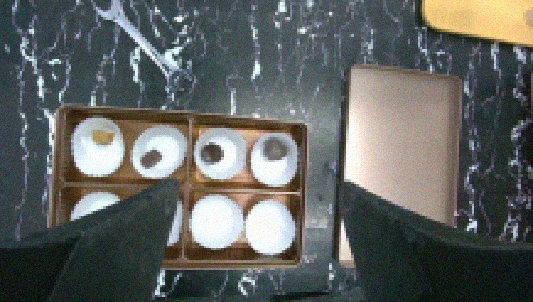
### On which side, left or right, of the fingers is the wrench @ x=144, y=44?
Left

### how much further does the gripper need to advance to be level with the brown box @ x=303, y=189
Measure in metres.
0.119 m

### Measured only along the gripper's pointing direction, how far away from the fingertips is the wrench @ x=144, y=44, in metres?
0.292 m

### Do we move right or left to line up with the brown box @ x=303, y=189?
Right

